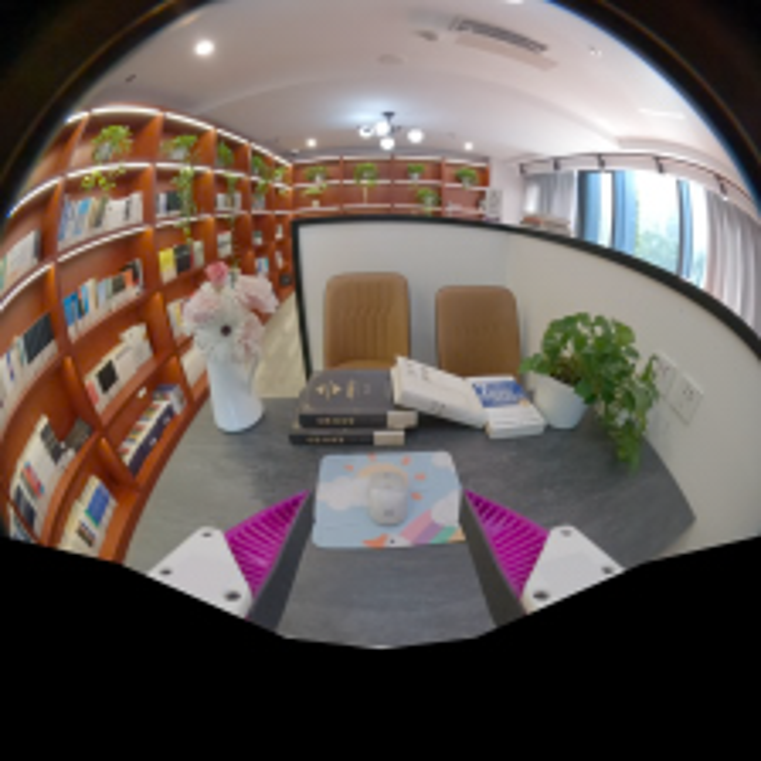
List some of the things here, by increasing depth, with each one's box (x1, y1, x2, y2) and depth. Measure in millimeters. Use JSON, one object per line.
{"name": "pink flower", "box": [204, 262, 228, 289], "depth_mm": 436}
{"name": "white computer mouse", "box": [367, 472, 408, 527], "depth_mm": 459}
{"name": "green potted plant", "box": [520, 313, 659, 469], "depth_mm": 470}
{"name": "colorful mouse pad", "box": [313, 452, 465, 547], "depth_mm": 494}
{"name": "white flower vase", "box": [533, 374, 588, 428], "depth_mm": 574}
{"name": "white flower vase", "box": [207, 357, 265, 431], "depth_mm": 603}
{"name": "white book", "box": [391, 357, 486, 428], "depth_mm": 616}
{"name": "black hardcover book", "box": [296, 370, 418, 431], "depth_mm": 623}
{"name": "brown leather chair", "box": [435, 285, 520, 377], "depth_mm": 1217}
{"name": "brown leather chair", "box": [323, 272, 411, 370], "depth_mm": 1415}
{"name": "green potted plant", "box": [455, 166, 479, 187], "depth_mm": 3725}
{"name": "green potted plant", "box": [353, 163, 380, 204], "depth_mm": 3762}
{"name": "green potted plant", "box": [414, 187, 442, 214], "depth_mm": 3941}

